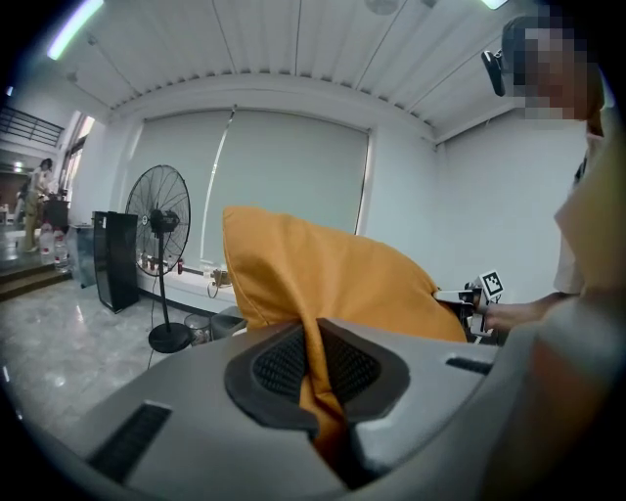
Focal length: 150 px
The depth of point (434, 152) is 60.8 inches.
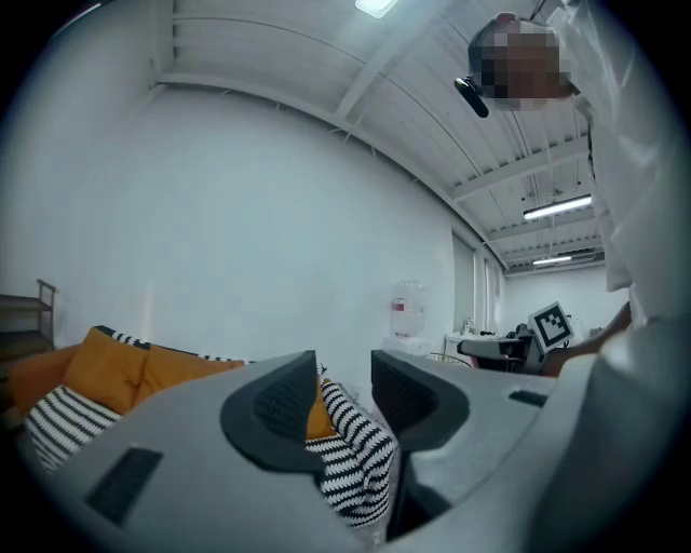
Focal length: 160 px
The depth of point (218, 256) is 33.6 inches.
